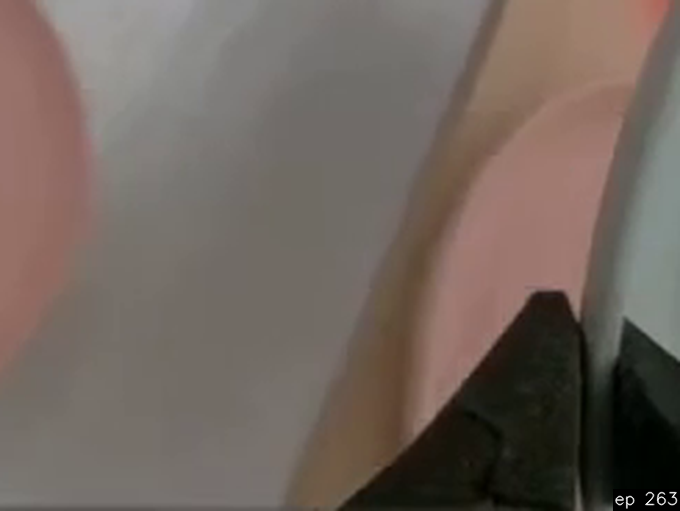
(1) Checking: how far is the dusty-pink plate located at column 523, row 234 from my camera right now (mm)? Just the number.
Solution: 247
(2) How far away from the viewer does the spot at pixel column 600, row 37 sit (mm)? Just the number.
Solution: 275
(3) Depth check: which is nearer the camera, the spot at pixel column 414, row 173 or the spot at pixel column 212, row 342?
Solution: spot at pixel column 212, row 342
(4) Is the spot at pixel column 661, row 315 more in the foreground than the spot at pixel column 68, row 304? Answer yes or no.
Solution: yes
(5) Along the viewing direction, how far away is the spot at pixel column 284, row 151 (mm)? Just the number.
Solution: 380
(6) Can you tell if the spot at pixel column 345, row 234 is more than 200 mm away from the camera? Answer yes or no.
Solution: yes
